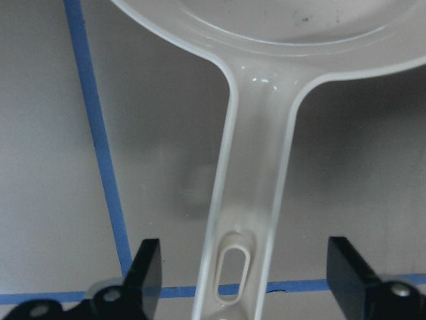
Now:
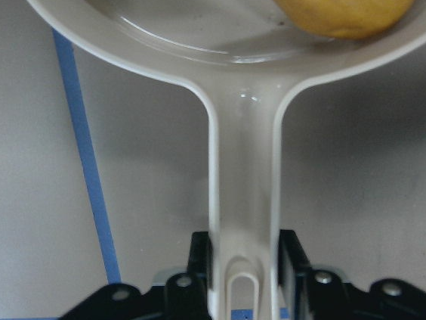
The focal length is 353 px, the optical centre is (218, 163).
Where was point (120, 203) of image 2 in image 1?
[130, 177]
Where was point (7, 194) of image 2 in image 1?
[18, 168]
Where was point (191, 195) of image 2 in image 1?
[200, 168]
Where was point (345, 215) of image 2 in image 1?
[352, 187]
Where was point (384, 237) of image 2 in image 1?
[391, 209]
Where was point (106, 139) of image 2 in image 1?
[116, 112]
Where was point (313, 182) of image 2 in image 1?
[321, 154]
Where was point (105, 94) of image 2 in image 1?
[115, 66]
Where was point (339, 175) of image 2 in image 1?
[347, 147]
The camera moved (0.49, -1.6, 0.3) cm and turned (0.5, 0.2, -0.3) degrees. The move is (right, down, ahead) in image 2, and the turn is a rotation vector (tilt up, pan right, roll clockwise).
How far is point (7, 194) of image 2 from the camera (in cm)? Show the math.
Same point in image 1: (18, 168)
Lens distortion: small
Without the rotation = (18, 168) rotated by (-0.5, -0.2, 0.3) degrees = (16, 170)
Parallax in y = 170 − 194 = -24 px
Pixels from centre = 170 − 163 = 7 px
Depth = (focal length × move down − pixels from centre × move ahead) ÷ parallax = (353 × (-1.6) − 7 × 0.3) ÷ (-24) = (-564.8 − 2.1) ÷ (-24) = -566.9 ÷ (-24) = 23.6 cm
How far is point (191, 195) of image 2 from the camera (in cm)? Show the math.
Same point in image 1: (200, 168)
Lens distortion: small
Without the rotation = (200, 168) rotated by (-0.5, -0.2, 0.3) degrees = (199, 171)
Parallax in y = 171 − 195 = -24 px
Pixels from centre = 171 − 163 = 8 px
Depth = (focal length × move down − pixels from centre × move ahead) ÷ parallax = (353 × (-1.6) − 8 × 0.3) ÷ (-24) = (-564.8 − 2.4) ÷ (-24) = -567.2 ÷ (-24) = 23.6 cm
